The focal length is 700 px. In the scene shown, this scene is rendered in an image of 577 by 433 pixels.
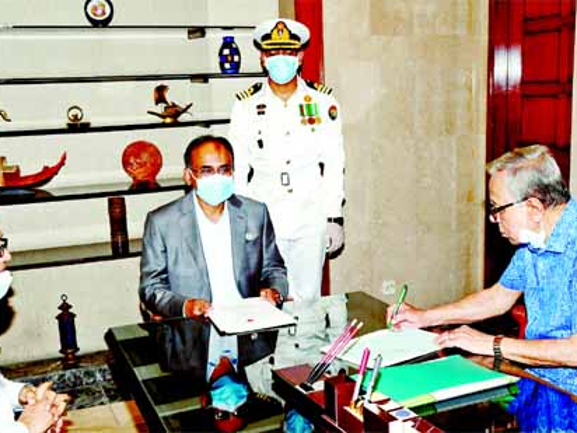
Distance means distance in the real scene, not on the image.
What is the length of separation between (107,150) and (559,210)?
2815 millimetres

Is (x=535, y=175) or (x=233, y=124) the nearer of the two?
(x=535, y=175)

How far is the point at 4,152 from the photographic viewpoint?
12.7 feet

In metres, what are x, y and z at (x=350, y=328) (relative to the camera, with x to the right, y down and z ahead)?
(0.18, 0.32, 1.99)

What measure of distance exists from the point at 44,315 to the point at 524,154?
2.99 meters

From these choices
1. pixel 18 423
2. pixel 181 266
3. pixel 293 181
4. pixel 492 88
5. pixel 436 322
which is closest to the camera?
pixel 18 423

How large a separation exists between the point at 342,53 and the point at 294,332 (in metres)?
2.48

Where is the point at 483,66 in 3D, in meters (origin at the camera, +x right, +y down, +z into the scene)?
(1.28, -0.98, 4.63)

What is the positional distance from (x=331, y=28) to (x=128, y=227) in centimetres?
169

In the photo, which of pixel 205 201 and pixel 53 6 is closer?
pixel 205 201

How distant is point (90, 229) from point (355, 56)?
6.18 feet

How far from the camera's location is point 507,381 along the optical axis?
67.0 inches

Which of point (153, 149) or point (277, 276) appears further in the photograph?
point (153, 149)

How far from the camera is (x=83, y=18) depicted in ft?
13.0

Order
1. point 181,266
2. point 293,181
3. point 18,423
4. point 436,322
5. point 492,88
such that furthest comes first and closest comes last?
point 492,88
point 293,181
point 181,266
point 436,322
point 18,423

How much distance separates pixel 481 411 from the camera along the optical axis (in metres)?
1.55

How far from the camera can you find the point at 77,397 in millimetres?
3668

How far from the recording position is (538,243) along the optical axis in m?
2.02

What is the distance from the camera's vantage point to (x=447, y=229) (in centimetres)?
475

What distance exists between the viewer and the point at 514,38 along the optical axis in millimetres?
4436

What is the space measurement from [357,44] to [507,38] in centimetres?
100

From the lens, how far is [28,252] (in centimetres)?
392

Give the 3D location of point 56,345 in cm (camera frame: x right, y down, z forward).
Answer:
(-134, 75, 408)
